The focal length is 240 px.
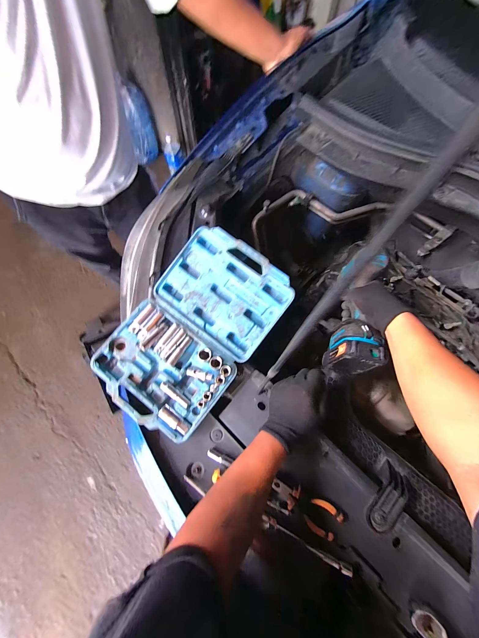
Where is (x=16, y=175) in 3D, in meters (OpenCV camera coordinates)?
(-0.541, -0.346, 0.583)

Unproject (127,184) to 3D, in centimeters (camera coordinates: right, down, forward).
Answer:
(-35.2, -41.6, 75.0)

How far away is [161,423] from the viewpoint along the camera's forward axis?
427 millimetres

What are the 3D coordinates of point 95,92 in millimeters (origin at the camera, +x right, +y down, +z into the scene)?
(-314, -490, 529)

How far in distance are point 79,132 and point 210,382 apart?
24.88 inches

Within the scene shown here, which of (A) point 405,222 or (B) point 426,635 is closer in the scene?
(B) point 426,635

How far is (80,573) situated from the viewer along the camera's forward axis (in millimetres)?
958

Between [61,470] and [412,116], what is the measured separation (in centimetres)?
177.9

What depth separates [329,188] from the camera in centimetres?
67.7

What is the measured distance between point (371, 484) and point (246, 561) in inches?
9.62

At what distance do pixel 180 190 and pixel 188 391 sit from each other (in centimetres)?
46.7

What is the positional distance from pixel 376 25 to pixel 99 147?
76.8 centimetres

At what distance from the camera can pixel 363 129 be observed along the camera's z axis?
545mm

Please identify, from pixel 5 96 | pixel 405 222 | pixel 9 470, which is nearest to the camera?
pixel 5 96

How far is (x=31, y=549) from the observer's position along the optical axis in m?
0.99

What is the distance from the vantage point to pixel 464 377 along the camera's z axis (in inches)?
10.61

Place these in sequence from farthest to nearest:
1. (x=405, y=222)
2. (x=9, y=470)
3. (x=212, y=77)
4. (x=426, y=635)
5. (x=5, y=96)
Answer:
(x=212, y=77) → (x=9, y=470) → (x=405, y=222) → (x=5, y=96) → (x=426, y=635)

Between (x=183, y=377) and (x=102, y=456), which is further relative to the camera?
(x=102, y=456)

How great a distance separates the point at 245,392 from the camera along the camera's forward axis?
46.6cm

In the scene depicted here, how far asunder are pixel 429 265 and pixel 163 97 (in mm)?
1770

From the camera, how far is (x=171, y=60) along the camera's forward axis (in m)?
1.26

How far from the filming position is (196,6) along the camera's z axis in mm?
497

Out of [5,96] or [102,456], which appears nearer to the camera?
[5,96]
